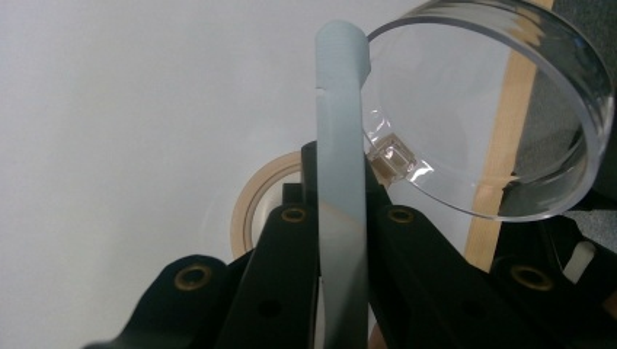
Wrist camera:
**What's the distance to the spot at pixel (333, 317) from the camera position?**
7.0 cm

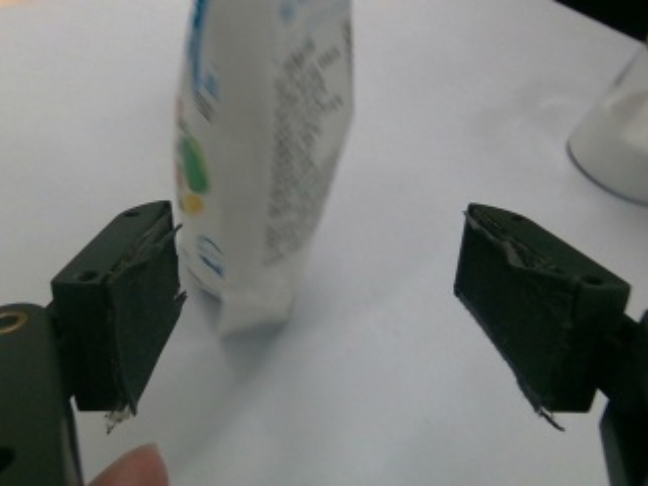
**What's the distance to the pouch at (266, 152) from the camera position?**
11.3 cm

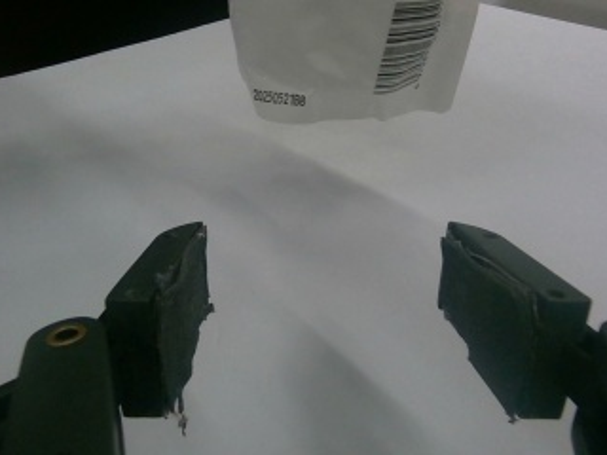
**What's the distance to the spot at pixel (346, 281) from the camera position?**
16.4 cm

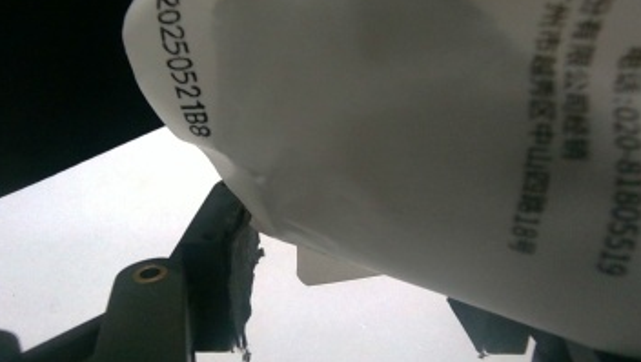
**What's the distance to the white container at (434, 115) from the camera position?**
5.4 cm

